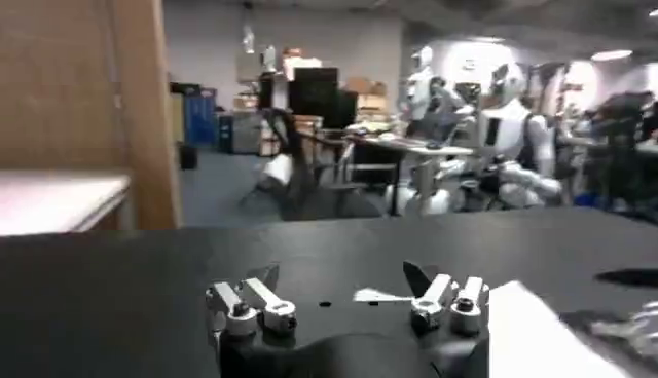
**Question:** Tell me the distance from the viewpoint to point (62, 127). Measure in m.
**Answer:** 1.15

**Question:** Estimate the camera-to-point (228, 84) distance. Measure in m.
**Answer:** 6.21

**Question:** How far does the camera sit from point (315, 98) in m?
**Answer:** 2.53

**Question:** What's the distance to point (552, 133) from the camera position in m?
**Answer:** 1.78

